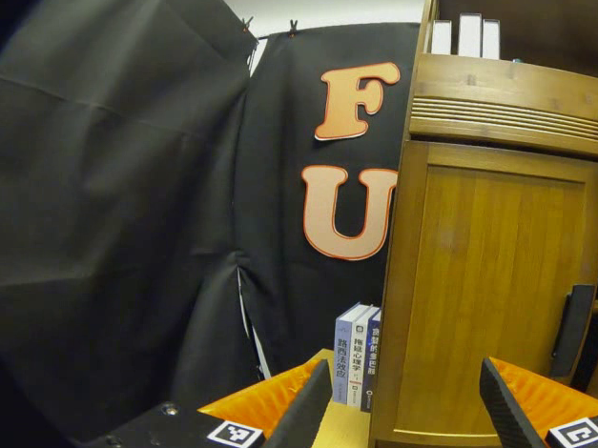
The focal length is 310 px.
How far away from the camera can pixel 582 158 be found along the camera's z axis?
25.4 cm

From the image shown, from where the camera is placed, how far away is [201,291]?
36.53 inches

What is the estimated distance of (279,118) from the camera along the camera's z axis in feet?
3.452

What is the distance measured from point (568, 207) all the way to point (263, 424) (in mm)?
397

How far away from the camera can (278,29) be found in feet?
3.853

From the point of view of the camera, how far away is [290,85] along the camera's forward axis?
105.5 centimetres

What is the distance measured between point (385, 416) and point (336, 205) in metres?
0.706

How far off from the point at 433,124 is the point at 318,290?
777mm

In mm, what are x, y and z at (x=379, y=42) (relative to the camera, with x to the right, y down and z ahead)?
(233, -762, 918)

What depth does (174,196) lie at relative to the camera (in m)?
0.818

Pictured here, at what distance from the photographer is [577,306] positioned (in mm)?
227

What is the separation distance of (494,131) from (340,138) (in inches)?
26.58

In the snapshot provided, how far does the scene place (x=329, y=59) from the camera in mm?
1000

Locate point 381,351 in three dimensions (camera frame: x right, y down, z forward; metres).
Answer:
(0.095, 0.189, 0.355)

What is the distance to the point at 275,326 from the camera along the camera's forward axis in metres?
1.073

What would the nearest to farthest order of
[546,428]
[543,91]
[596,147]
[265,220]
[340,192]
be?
[546,428] < [596,147] < [543,91] < [340,192] < [265,220]

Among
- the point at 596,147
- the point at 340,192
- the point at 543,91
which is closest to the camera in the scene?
the point at 596,147

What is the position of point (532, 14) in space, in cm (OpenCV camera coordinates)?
(54.0, -65.3, 44.1)

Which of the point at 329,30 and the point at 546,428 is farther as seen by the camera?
the point at 329,30

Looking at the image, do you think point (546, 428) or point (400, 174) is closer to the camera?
point (546, 428)

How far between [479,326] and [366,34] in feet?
3.823

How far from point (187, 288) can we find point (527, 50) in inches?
51.83

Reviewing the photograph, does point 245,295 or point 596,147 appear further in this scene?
point 245,295
